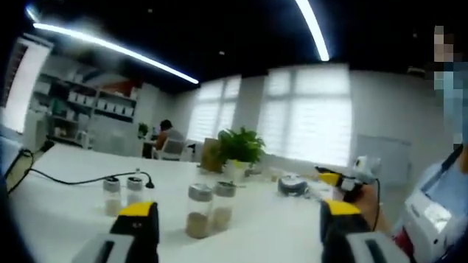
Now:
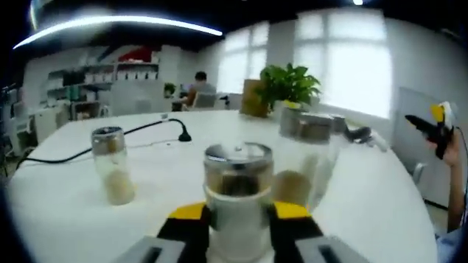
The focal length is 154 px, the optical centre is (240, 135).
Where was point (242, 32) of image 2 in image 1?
[216, 83]
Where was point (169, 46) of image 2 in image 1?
[149, 85]
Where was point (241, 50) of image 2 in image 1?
[213, 100]
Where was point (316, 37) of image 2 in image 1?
[282, 93]
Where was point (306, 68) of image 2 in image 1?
[256, 133]
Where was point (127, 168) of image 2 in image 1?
[119, 199]
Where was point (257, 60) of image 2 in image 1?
[227, 112]
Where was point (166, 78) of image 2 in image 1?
[142, 117]
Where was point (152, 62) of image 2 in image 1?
[131, 97]
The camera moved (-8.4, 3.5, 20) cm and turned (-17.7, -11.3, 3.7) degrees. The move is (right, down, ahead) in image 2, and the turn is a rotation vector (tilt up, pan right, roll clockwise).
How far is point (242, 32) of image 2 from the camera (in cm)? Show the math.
Match in image 1: (216, 83)
Lens distortion: too large to triangulate
Depth by eye ≈ 331.8 cm
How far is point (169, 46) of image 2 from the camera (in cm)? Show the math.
Match in image 1: (149, 85)
Lens distortion: too large to triangulate
Depth by eye ≈ 419.8 cm
